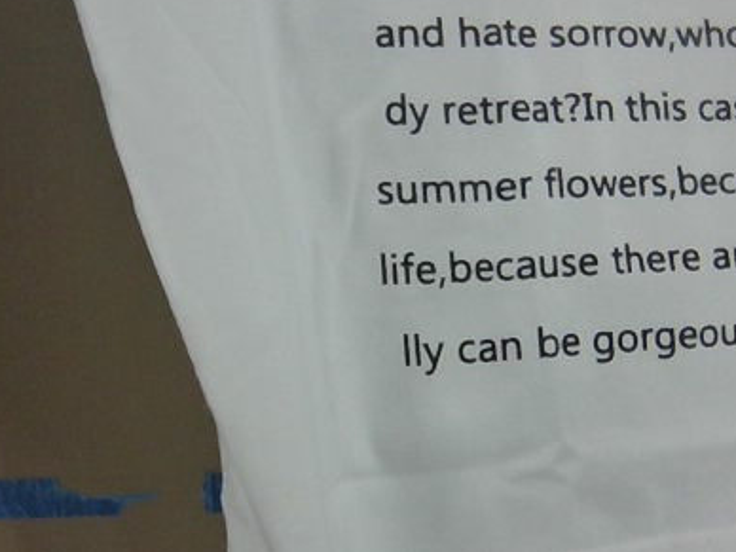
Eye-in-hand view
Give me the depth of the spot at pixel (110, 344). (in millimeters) Roughly 224 millimeters.
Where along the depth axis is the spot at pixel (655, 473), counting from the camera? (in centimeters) Roughly 25.8 centimeters from the viewpoint.
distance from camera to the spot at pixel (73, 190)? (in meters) I'd estimate 0.226 meters.
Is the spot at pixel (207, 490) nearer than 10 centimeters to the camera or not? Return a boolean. False
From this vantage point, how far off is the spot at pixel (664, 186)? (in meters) That's 0.267 meters.
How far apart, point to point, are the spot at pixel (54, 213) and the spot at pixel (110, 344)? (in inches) Approximately 1.5 inches.
